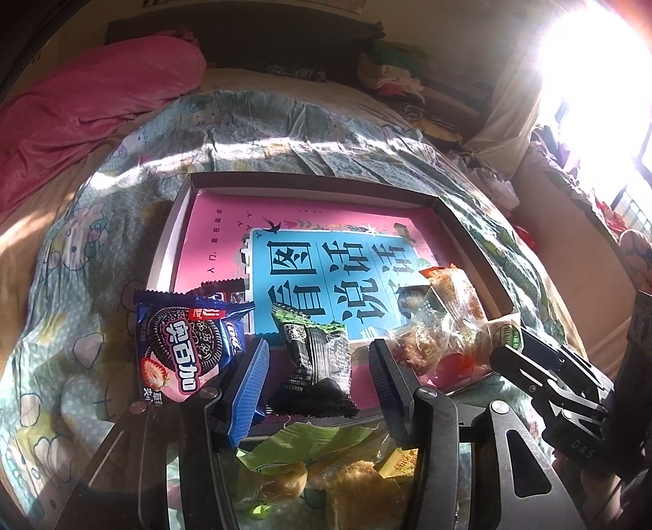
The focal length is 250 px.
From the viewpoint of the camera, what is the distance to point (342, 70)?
52.83 inches

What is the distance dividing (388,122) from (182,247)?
2.674 feet

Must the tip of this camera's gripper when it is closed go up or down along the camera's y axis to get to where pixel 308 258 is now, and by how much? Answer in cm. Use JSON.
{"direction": "up", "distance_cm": 5.2}

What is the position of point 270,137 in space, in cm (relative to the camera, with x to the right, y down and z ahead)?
(-8.3, -23.5, 36.4)

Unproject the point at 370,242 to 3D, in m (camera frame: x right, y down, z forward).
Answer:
(0.048, -0.036, 0.243)

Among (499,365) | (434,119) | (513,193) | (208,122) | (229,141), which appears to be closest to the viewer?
(499,365)

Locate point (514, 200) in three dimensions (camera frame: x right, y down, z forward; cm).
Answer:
(107.1, -43.8, 104.4)

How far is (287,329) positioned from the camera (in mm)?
139

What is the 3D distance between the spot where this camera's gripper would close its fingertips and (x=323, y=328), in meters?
0.024

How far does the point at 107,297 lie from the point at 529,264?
1.723ft

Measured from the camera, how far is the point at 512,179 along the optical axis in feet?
4.061

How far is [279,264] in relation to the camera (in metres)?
0.201

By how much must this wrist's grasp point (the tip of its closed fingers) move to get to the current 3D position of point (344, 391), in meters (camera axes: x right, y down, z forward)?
(0.013, 0.024, -0.007)

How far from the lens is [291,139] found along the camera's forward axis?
0.387 metres

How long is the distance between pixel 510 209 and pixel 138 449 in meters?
1.571

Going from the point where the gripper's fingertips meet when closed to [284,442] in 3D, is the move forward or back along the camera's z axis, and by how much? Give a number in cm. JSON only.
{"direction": "back", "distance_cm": 6.4}

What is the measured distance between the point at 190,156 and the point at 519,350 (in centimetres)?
40.9

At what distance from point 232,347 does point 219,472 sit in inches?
2.78

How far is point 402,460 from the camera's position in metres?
0.079

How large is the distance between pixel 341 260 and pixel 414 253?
8.8 centimetres

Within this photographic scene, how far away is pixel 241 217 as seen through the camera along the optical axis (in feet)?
0.733

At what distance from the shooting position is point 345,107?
2.422ft

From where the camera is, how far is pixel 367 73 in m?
1.267

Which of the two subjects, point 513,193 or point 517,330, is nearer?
point 517,330

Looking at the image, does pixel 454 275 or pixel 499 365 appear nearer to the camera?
pixel 499 365

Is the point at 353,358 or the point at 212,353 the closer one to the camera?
the point at 212,353

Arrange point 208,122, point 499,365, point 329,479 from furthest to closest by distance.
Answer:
point 208,122 > point 499,365 > point 329,479
